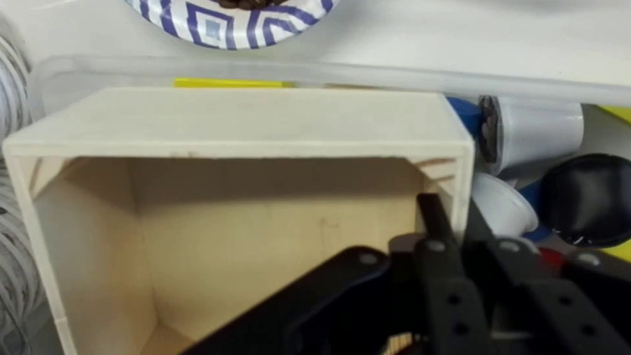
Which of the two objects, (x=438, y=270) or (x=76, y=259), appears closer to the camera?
(x=438, y=270)

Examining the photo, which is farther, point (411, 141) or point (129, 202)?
point (129, 202)

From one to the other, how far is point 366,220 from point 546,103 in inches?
4.78

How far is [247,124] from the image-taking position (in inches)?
6.25

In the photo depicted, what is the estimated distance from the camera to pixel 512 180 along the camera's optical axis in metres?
0.27

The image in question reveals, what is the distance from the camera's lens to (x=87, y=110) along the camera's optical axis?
17.0cm

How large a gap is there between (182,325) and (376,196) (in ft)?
0.38

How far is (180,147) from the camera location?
0.458 ft

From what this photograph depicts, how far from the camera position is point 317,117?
16.4 cm

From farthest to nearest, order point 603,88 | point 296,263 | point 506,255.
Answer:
point 603,88, point 296,263, point 506,255

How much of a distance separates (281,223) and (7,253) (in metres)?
0.17

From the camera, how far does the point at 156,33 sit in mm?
296

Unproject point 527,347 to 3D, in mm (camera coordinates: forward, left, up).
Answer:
(90, -41, -33)

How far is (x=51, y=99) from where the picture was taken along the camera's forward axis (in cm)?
32.2

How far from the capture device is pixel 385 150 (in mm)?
137

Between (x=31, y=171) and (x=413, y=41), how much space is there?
20.4 centimetres

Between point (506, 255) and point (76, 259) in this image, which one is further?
point (76, 259)

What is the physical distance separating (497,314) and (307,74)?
0.21 meters

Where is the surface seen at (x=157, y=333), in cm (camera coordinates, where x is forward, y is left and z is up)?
(23.4, 7.4, -7.4)

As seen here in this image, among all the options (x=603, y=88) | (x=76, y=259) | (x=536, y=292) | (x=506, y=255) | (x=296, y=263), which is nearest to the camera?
(x=536, y=292)

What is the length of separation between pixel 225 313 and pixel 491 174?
159 mm

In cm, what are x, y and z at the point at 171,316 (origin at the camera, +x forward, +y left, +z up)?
(23.8, 6.9, -6.7)

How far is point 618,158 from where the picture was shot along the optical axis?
0.24 meters
